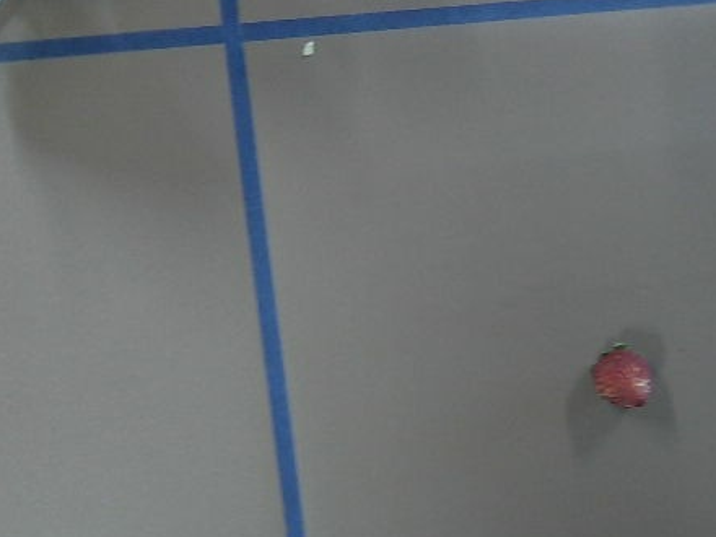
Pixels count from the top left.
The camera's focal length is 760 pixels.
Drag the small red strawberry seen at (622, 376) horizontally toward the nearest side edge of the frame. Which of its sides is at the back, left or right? left
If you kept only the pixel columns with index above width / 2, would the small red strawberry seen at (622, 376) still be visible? yes
